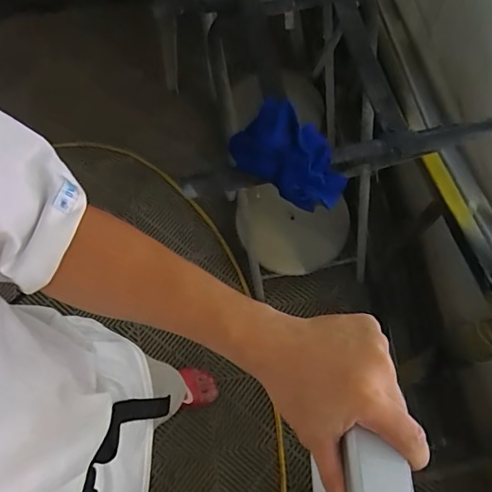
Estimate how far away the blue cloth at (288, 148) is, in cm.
67.9
